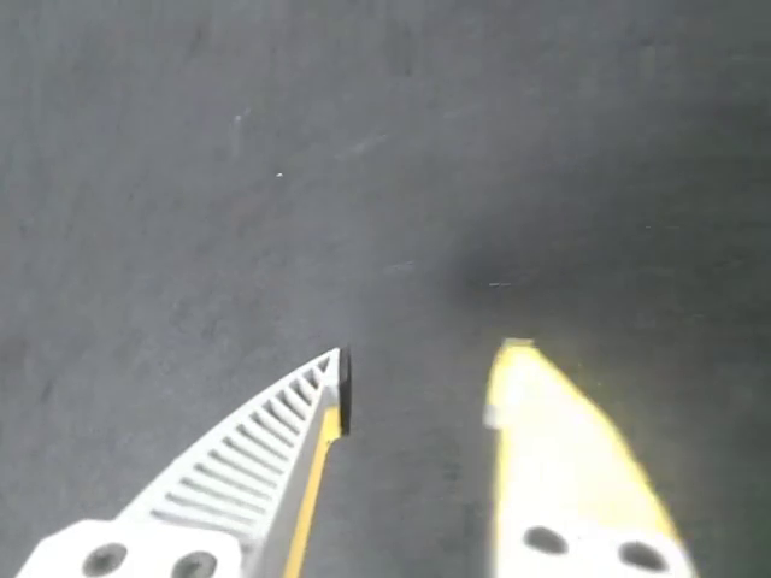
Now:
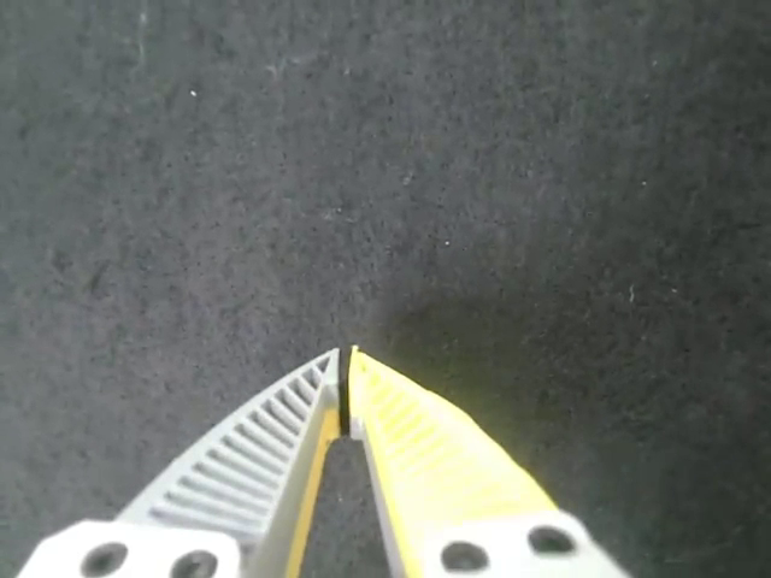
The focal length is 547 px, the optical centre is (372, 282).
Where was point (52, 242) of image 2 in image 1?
[171, 304]
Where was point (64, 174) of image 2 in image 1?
[178, 249]
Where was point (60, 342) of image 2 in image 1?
[182, 384]
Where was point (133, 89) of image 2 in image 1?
[230, 179]
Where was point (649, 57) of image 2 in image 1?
[654, 126]
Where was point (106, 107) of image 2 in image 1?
[209, 194]
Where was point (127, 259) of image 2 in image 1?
[232, 315]
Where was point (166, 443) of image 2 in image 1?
hidden
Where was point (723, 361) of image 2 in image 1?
[733, 374]
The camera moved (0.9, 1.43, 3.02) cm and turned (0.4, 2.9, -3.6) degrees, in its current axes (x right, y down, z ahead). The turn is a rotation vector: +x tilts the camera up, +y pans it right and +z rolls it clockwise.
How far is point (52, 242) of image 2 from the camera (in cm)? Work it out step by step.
In image 1: (171, 304)
Lens distortion: small
Without the rotation = (171, 304) rotated by (-0.4, -2.9, 3.6) degrees = (138, 295)
Disparity in x = 138 − 52 = 86 px
Pixels from centre = 138 − 372 = -234 px
Depth = (focal length × move right − pixels from centre × move ahead) / disparity = (547 × 0.9 − (-234) × 3.02) / 86 = (492.3 − (-706.68)) / 86 = 1198.98 / 86 = 13.9 cm
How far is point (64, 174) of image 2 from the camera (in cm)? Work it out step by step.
In image 1: (178, 249)
Lens distortion: small
Without the rotation = (178, 249) rotated by (-0.4, -2.9, 3.6) degrees = (149, 239)
Disparity in x = 149 − 64 = 85 px
Pixels from centre = 149 − 372 = -223 px
Depth = (focal length × move right − pixels from centre × move ahead) / disparity = (547 × 0.9 − (-223) × 3.02) / 85 = (492.3 − (-673.46)) / 85 = 1165.76 / 85 = 13.7 cm
